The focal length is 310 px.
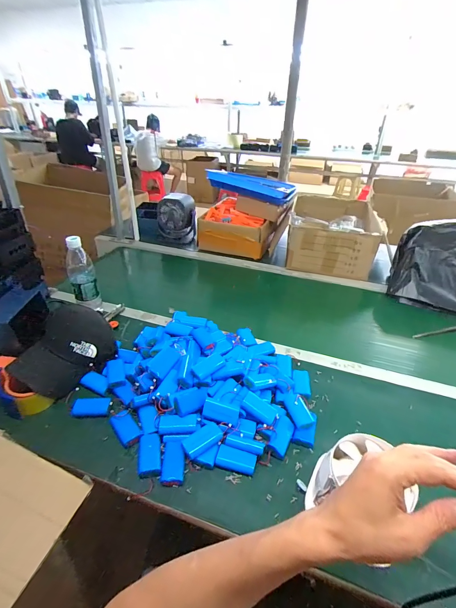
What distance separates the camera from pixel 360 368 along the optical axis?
0.735 m

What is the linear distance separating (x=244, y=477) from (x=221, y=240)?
885mm

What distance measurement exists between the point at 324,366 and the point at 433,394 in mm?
221

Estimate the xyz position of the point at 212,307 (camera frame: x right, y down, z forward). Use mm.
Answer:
(-70, 18, 1387)

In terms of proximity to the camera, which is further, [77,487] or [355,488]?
[77,487]

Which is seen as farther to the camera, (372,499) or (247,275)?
(247,275)

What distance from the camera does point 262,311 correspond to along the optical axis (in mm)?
1360

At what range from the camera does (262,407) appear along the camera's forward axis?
58.2cm

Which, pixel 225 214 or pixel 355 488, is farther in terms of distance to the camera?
pixel 225 214

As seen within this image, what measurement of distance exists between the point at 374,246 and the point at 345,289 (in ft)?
0.768

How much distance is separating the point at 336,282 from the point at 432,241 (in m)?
0.310

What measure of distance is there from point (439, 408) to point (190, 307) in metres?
1.012

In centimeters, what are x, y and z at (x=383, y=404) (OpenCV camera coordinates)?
(33.5, 21.6, 66.1)

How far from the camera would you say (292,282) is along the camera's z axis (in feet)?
4.162

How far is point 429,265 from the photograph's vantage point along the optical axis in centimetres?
94.7

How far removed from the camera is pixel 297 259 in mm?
1101

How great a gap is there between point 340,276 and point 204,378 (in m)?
0.702

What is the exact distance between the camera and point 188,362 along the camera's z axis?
2.098 ft

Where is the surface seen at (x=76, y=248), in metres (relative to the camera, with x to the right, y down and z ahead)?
(-0.371, -0.135, 0.751)

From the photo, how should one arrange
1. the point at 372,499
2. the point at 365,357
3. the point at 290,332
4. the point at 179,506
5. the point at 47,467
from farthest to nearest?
the point at 290,332 → the point at 365,357 → the point at 179,506 → the point at 47,467 → the point at 372,499

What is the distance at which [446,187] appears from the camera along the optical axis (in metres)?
1.808

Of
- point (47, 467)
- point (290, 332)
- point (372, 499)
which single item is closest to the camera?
point (372, 499)

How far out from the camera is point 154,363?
2.045ft
